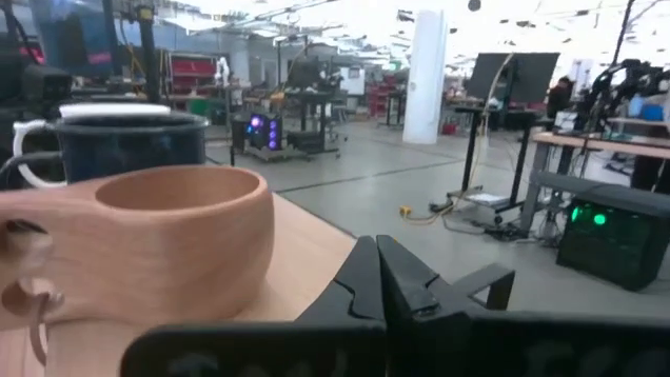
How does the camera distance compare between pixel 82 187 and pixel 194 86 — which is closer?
pixel 82 187

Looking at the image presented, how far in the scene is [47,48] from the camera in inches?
41.26

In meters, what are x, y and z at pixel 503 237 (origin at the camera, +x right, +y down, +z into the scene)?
(1.346, 0.393, 2.725)

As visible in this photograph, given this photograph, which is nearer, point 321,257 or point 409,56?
point 321,257

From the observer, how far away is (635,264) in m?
2.085

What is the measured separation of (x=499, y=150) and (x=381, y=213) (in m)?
2.992

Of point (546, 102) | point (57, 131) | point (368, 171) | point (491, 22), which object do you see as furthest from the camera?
point (491, 22)

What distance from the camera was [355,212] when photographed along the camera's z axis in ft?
10.181

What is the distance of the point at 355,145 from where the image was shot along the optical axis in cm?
570.1

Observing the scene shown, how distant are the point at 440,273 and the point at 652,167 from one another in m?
1.746

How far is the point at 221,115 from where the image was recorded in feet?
18.417

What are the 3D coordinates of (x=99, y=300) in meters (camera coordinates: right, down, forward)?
(-0.115, 0.055, 0.165)

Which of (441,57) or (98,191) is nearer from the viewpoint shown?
(98,191)

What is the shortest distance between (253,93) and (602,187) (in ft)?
15.363

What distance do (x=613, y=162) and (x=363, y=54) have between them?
12.661 ft

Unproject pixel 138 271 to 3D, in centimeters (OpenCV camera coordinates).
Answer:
(-8.7, 3.7, 15.0)

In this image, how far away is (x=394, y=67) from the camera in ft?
18.974

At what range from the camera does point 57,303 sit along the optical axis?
0.552ft

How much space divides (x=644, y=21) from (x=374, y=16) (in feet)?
11.233

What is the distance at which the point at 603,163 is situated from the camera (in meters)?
3.006

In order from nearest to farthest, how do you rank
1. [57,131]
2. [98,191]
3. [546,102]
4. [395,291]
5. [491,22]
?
[395,291], [98,191], [57,131], [546,102], [491,22]

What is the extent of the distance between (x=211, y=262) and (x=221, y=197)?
7.3 cm

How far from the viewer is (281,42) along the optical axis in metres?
5.373
